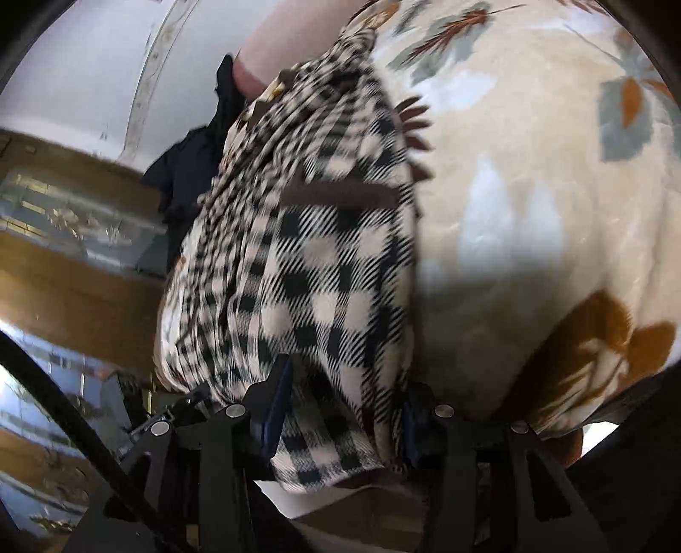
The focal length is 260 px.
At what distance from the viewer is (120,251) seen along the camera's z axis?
94.4 cm

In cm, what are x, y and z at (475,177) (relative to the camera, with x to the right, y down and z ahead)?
(5.5, -4.5, 8.6)

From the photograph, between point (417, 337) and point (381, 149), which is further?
point (381, 149)

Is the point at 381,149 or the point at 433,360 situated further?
the point at 381,149

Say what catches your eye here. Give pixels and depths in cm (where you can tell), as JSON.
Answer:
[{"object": "dark garment", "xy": [192, 170], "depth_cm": 59.8}, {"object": "white wall", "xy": [77, 55]}]

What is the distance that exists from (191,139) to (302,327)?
79.6 centimetres

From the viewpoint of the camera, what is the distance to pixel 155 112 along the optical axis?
780 mm

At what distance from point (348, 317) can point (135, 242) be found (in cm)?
138.9

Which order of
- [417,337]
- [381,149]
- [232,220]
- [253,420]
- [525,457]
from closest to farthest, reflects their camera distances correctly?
[525,457], [253,420], [417,337], [381,149], [232,220]

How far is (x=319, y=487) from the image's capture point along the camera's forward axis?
0.103 m

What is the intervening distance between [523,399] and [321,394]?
86mm

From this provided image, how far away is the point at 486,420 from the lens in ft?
0.254

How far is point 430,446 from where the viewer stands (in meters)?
0.064

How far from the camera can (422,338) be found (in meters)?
0.097

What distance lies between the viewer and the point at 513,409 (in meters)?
0.071

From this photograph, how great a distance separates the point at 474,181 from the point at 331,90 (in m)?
0.210

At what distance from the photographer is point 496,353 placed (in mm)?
76

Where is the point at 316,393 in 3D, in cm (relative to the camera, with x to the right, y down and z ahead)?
(-0.9, 4.7, 11.5)
